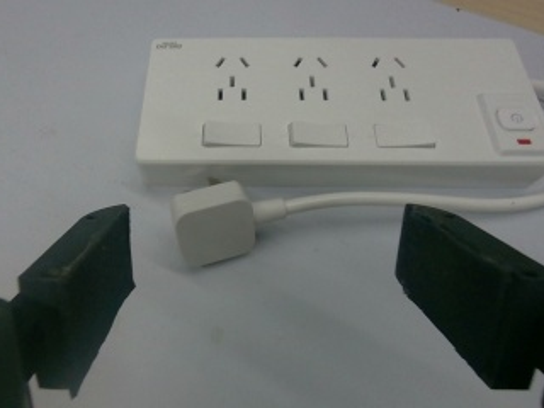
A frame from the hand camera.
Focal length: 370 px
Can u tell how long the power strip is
209 mm
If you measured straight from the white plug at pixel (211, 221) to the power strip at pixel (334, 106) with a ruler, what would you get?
93 mm
